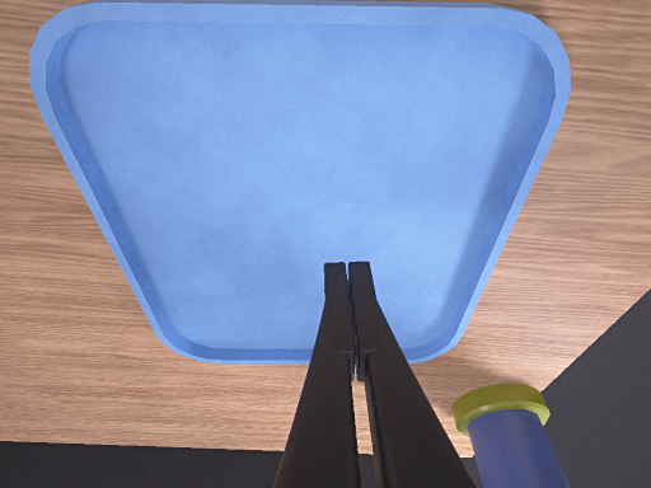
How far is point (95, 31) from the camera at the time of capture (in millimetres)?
143

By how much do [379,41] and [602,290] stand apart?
9.28 inches

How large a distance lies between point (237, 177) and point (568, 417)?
2.322 meters

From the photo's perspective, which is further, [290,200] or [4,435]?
[4,435]

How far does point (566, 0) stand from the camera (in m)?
0.139

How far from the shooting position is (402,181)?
0.622 feet

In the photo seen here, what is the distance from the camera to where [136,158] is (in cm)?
18.1

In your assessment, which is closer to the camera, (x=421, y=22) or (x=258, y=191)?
(x=421, y=22)

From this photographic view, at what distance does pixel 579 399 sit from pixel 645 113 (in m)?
2.056

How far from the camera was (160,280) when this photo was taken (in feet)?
0.789

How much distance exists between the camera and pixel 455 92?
0.159 meters

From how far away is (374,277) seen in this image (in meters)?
0.239

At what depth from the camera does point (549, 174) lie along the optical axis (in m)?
0.191

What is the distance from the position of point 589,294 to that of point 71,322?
389 millimetres

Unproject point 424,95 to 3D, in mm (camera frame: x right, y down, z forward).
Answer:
(45, -67, 160)

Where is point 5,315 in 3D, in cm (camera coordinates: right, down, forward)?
(-24.5, 5.5, 27.1)

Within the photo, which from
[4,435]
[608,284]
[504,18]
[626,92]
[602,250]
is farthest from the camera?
[4,435]
